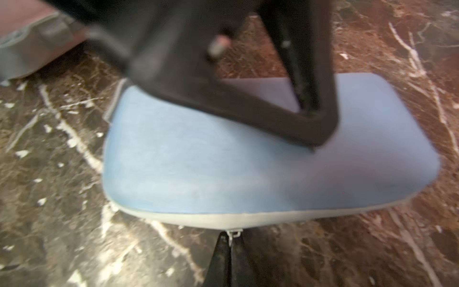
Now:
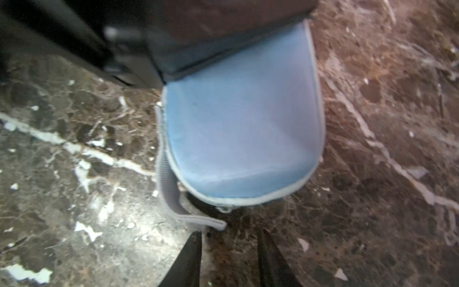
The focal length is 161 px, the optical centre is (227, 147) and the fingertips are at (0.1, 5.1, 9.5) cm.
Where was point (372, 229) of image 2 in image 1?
out of view
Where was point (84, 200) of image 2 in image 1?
[95, 246]
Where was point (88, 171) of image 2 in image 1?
[114, 214]
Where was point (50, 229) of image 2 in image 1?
[46, 266]
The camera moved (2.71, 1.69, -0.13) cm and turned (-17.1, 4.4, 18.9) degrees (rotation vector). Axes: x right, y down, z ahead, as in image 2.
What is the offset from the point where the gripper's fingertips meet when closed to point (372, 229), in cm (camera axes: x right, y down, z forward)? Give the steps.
In image 1: out of view, so can't triangulate
Depth ≈ 10.7 cm
Right of the camera ≈ 9.7 cm
Down from the camera ≈ 5.1 cm
From the fingertips = (right, down, depth) - fingertips = (9.7, 5.1, 10.7) - (0.1, 5.1, 9.5) = (9.6, 0.0, 1.2) cm
Would closing now pinch that exact spot? no
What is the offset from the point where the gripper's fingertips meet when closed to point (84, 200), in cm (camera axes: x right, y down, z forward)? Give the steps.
In image 1: (95, 246)
Lens distortion: small
With the camera's turn undone = (95, 246) rotated by (17.1, -4.4, -18.9) degrees = (125, 226)
Parallax in x = 125 - 84 = 41 px
Pixels from centre = 125 - 227 = -102 px
Depth = (focal length × move right - pixels from centre × move ahead) / parallax = (161 × 2.71 - (-102) × (-0.13)) / 41 = (436.31 - 13.26) / 41 = 423.05 / 41 = 10.3 cm
Right of the camera ≈ -9.2 cm
Down from the camera ≈ 3.2 cm
From the fingertips = (right, down, depth) - fingertips = (-9.2, 3.2, 10.3) - (0.1, 5.1, 9.5) = (-9.3, -1.9, 0.8) cm
Would closing now pinch that exact spot? no
